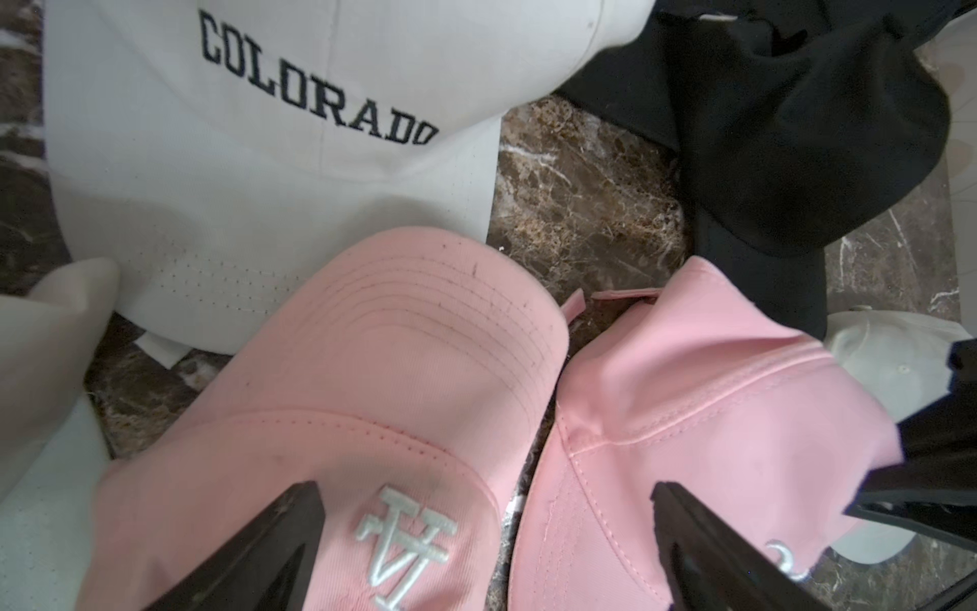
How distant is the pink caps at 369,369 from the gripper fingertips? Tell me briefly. Estimated at 0.053 m.
